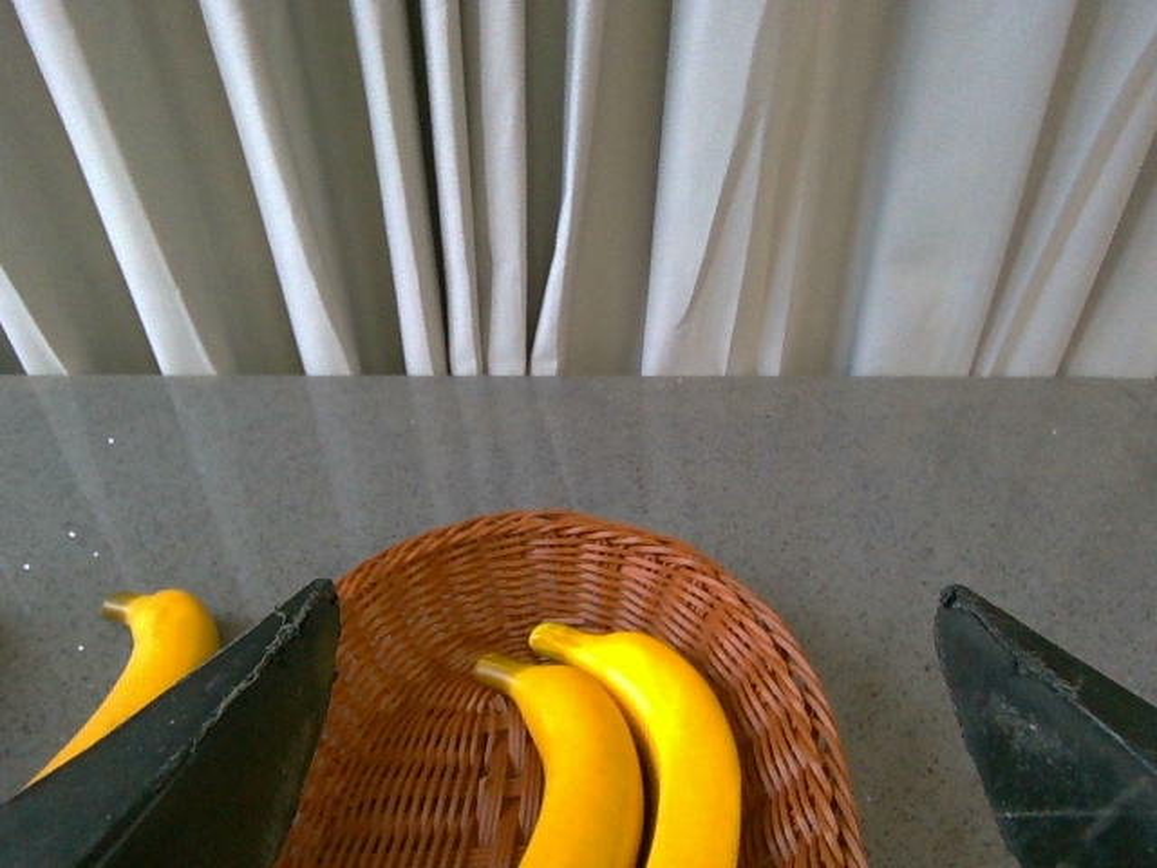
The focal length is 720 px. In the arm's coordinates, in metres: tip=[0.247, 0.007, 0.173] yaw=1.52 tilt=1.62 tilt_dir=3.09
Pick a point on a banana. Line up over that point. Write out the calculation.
Banana: pixel (588, 827)
Going straight down, the gripper lands: below the picture
Gap right in the picture: about -0.010 m
Gap up in the picture: about 0.084 m
Picture right, in the arm's axes = (cos(yaw), sin(yaw)) = (cos(1.52), sin(1.52)) = (0.051, 0.999)
Picture up, in the arm's axes = (-sin(yaw), cos(yaw)) = (-0.999, 0.051)
Move = gap right * picture right + gap up * picture up = -0.010 * (0.051, 0.999) + 0.084 * (-0.999, 0.051) = (-0.084, -0.006) m
Goal = tip + move = (0.247, 0.007) + (-0.084, -0.006) = (0.163, 0.001) m
Length of the move = sqrt((-0.084)^2 + (-0.006)^2) = 0.084 m
Lined up before the move (within 0.02 m)? 0.084 >= 0.02, so no
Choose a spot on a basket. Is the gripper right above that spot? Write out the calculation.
Basket: pixel (423, 773)
Going straight down, the gripper lands: below the picture
Gap right in the picture: about -0.085 m
Gap up in the picture: about 0.138 m
Picture right, in the arm's axes = (cos(yaw), sin(yaw)) = (cos(1.52), sin(1.52)) = (0.051, 0.999)
Picture up, in the arm's axes = (-sin(yaw), cos(yaw)) = (-0.999, 0.051)
Move = gap right * picture right + gap up * picture up = -0.085 * (0.051, 0.999) + 0.138 * (-0.999, 0.051) = (-0.142, -0.078) m
Goal = tip + move = (0.247, 0.007) + (-0.142, -0.078) = (0.105, -0.071) m
Length of the move = sqrt((-0.142)^2 + (-0.078)^2) = 0.162 m
Lined up (within 0.02 m)? 0.162 >= 0.02, so no
